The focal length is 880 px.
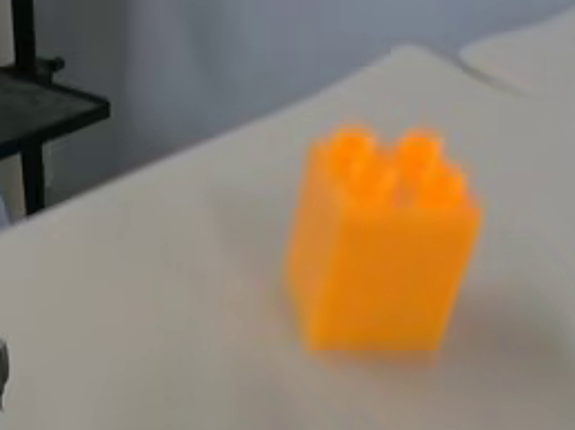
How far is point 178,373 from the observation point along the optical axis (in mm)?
187

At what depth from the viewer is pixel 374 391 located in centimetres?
19.0

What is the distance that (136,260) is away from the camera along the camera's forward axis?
0.222m

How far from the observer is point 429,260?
199mm

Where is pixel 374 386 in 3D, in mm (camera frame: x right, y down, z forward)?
(19, 38, 191)

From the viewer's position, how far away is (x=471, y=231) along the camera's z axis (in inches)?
7.77

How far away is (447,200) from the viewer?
0.198 meters

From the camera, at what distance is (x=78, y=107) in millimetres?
770

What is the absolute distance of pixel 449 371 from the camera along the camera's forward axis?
0.198m

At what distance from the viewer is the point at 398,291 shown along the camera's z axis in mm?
202

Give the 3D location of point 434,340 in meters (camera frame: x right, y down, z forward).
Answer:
(0.034, 0.030, 0.206)

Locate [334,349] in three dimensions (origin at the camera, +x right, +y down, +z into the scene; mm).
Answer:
(11, 31, 202)
